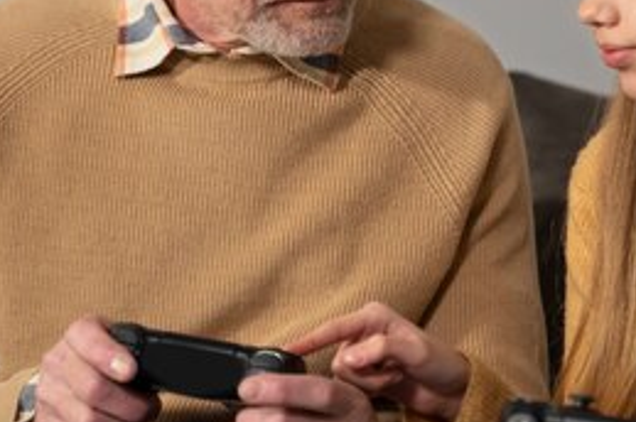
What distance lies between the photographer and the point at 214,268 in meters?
1.99

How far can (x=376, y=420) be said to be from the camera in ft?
5.91

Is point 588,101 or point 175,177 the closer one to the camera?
point 175,177

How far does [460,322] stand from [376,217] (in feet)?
0.39

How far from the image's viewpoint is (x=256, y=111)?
2.01m

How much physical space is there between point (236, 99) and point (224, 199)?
0.09m

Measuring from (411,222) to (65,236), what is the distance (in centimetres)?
30

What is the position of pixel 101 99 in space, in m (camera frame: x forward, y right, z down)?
(2.03, -0.19, -0.10)

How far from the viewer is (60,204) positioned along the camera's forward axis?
2007mm

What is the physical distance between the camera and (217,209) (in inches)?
78.5

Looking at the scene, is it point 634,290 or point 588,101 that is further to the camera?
point 588,101

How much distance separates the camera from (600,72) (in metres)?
2.96

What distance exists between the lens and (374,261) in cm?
199

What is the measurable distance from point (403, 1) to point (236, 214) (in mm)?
288

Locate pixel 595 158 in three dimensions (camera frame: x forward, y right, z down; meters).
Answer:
(2.04, 0.25, -0.05)

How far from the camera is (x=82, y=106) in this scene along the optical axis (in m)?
2.03

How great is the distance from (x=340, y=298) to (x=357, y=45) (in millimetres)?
242

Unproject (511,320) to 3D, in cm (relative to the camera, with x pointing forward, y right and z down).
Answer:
(203, 17, 10)

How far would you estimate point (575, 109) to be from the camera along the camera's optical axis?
100.0 inches

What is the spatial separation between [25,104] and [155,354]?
0.40 meters
